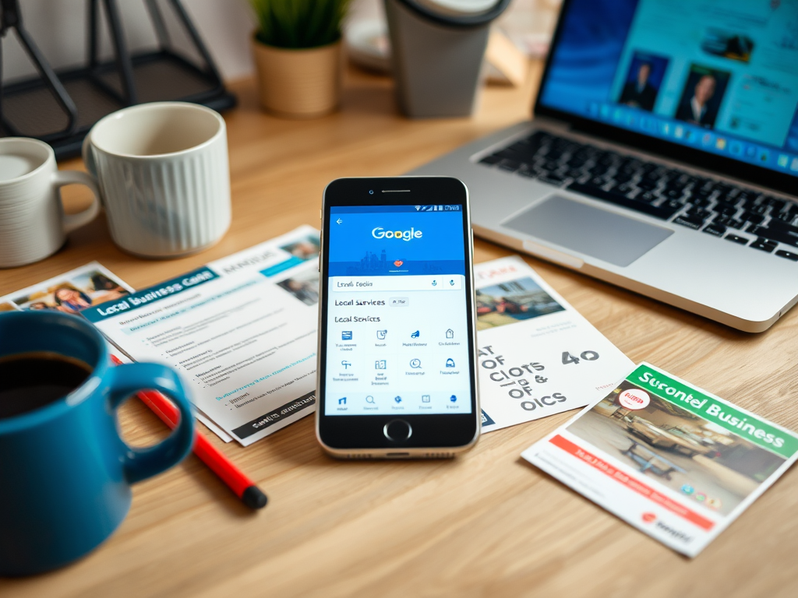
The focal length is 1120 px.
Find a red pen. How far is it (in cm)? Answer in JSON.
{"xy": [205, 451], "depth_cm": 50.8}
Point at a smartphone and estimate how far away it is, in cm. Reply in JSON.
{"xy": [397, 320], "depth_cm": 53.0}
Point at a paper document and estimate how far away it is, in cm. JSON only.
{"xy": [233, 333], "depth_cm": 58.7}
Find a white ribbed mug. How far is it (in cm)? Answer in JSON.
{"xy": [163, 177], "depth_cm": 60.5}
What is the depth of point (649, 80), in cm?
71.7
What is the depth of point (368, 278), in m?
0.539
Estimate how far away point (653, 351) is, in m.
0.578
